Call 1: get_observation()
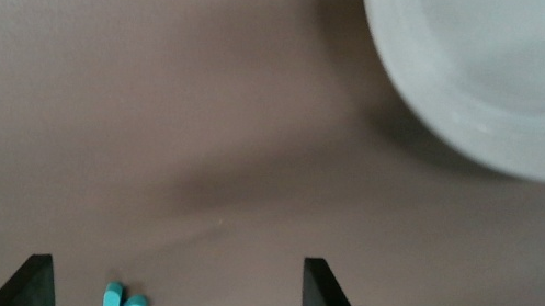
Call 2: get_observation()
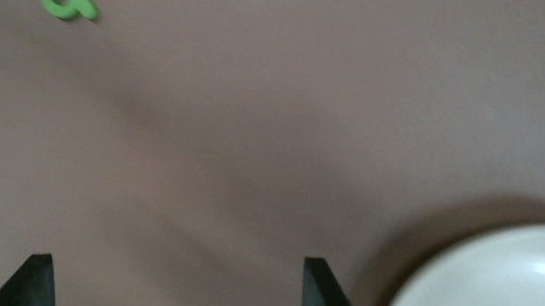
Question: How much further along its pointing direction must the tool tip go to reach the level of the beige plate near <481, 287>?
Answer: Roughly 104 millimeters ahead of the tips.

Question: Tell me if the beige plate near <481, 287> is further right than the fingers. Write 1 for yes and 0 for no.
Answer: 1

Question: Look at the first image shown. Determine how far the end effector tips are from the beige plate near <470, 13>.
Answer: The beige plate near <470, 13> is 158 millimeters away.

